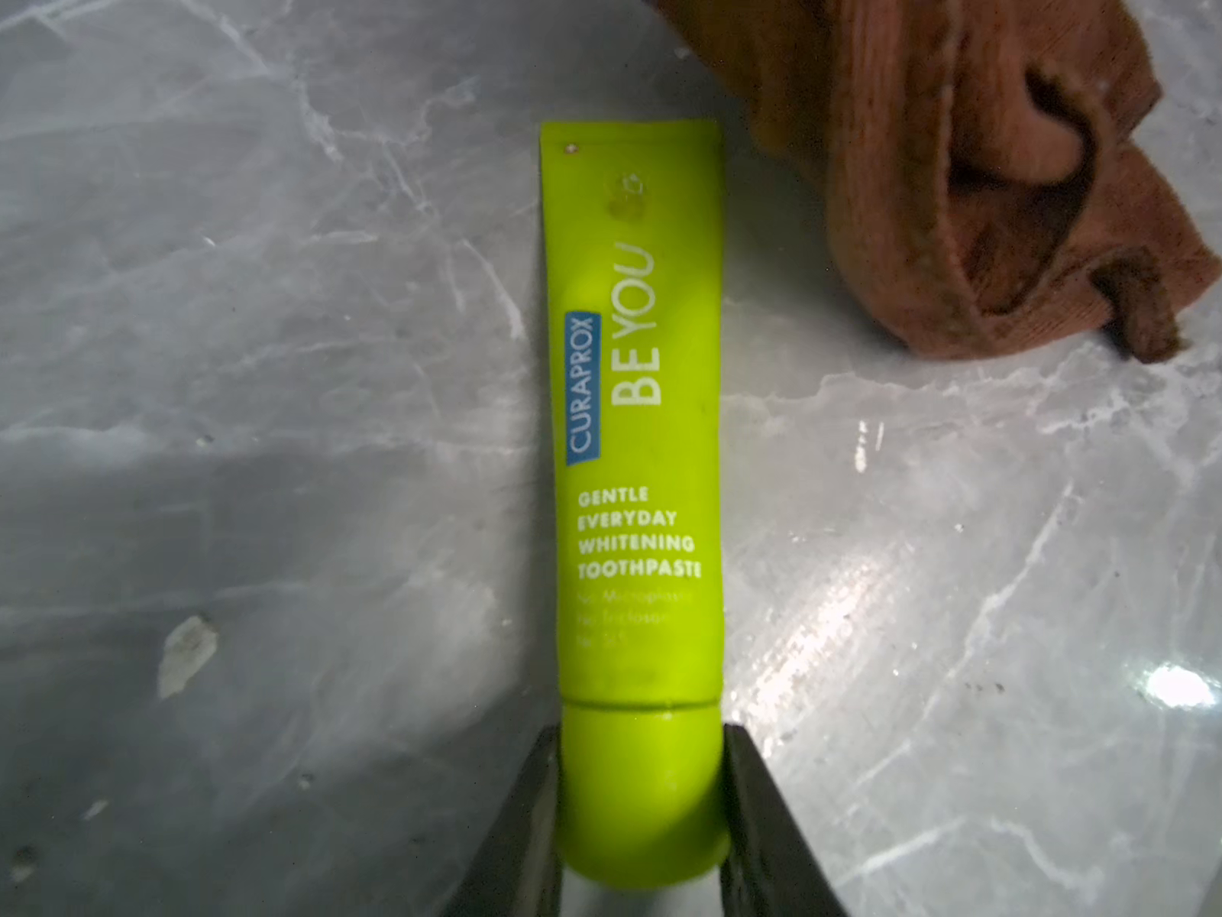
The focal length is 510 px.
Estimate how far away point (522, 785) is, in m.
0.078
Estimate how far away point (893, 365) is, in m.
0.136
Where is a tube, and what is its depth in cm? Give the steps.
Pixel: (633, 444)
Edges: (555, 506), (719, 503)
Apparent span = √((719 - 555)² + (506 - 503)²) = 164 px
Physical span ≈ 3.1 cm
Distance = focal length × physical span / apparent span = 510 × 3.1 / 164 = 9.6 cm
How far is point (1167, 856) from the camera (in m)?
0.120
